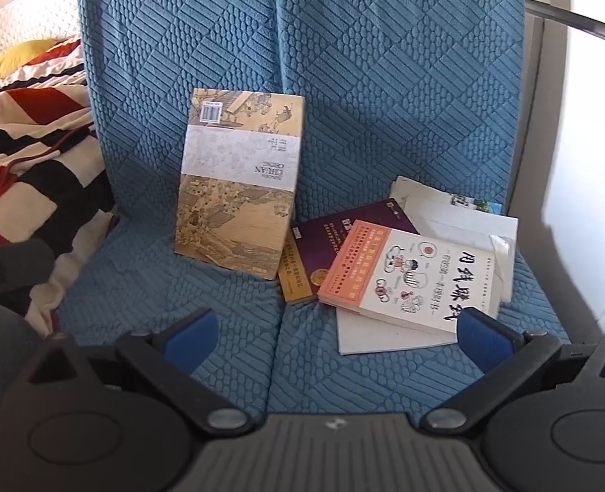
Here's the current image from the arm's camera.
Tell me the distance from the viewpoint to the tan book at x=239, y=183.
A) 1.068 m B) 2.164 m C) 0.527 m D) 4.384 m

C

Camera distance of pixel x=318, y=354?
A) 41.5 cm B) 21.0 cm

A

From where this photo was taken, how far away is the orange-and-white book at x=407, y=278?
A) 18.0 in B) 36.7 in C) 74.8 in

A

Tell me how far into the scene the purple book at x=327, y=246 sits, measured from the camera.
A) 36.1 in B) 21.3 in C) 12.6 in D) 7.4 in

B

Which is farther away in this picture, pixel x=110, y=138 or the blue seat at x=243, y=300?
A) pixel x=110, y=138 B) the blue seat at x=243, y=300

A

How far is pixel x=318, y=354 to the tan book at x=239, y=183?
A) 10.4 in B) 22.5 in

A

